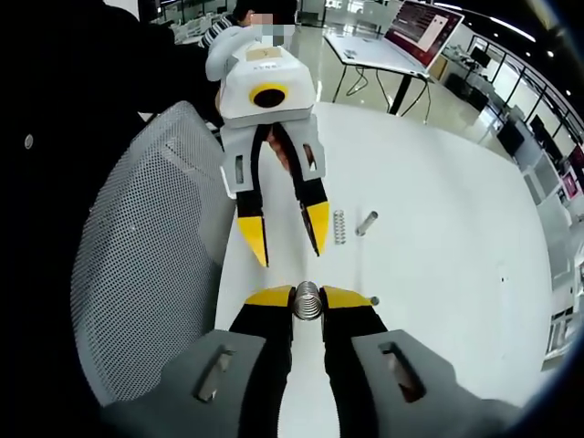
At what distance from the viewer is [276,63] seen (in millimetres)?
99

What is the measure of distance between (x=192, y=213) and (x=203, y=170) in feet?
0.23

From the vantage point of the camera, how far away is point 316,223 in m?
0.17

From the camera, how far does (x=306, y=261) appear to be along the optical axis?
0.27m

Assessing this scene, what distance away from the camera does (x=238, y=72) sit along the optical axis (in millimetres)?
96

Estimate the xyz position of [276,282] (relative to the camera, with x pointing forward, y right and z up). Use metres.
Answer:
(0.248, -0.029, -0.095)

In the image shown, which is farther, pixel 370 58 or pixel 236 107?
pixel 370 58

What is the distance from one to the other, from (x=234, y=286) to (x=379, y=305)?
206 millimetres

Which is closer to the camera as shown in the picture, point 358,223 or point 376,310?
point 376,310

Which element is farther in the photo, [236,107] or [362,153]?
[362,153]

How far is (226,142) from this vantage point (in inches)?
6.07

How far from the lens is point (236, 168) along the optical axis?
158mm

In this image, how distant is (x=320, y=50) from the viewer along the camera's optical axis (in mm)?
2465

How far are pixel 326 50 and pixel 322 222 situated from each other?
364.2 cm

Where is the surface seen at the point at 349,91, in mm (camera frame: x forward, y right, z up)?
(1713, 534, 1275)

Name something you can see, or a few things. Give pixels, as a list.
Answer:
- small silver coil spring [308, 301]

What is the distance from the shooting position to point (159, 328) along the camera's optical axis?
0.527ft

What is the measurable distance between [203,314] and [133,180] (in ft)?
0.70
